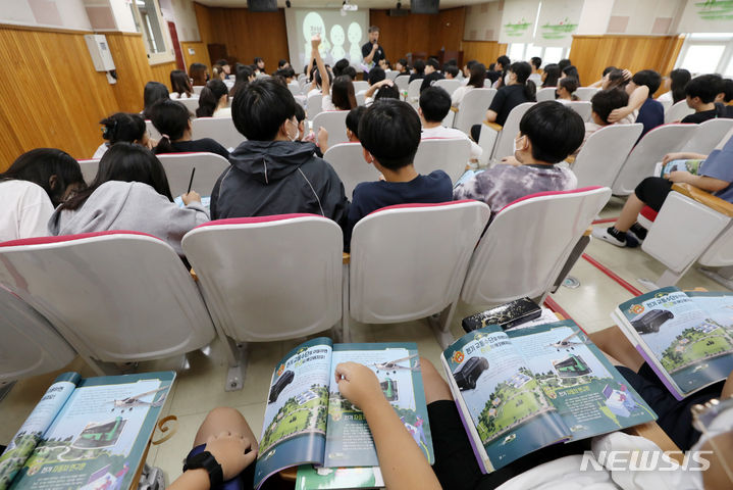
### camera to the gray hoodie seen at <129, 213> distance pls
The depth is 43.4 in.

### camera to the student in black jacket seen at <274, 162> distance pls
The depth is 46.6 in.

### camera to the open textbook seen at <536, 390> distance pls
The depth is 27.2 in.

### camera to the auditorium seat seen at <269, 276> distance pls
The depth is 42.0 in.

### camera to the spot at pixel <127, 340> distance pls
The depth is 45.1 in.

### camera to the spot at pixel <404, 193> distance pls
The depth is 48.1 in.

